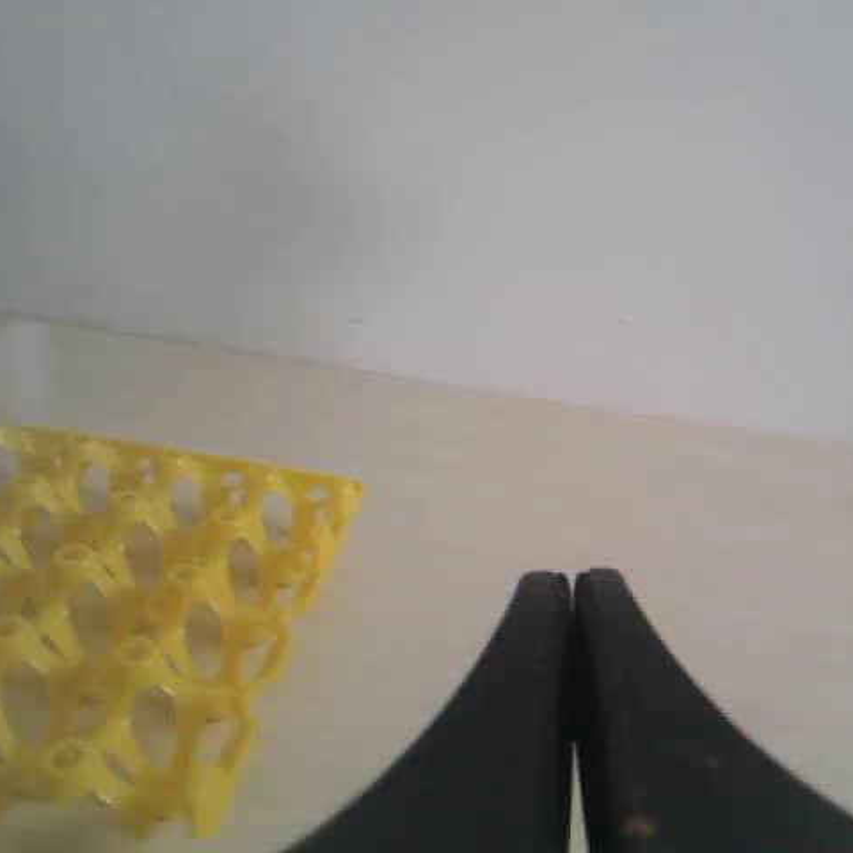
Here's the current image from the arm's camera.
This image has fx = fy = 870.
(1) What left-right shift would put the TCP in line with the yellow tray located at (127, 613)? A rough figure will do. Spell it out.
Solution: Left: one hundred seventy-five millimetres
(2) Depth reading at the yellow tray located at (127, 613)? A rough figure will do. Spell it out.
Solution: Three hundred sixty millimetres
